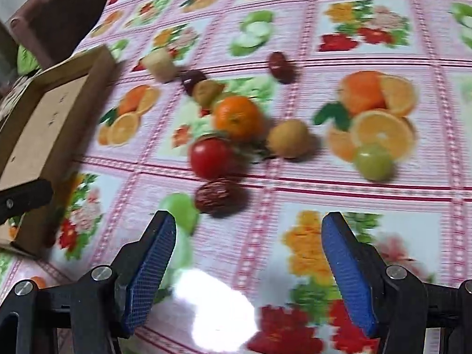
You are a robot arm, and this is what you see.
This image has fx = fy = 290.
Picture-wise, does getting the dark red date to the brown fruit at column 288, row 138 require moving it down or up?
up
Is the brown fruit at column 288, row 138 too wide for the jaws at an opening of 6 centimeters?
no
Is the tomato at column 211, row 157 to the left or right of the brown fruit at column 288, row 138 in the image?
left
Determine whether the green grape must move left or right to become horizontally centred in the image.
left
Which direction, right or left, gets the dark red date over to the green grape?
right
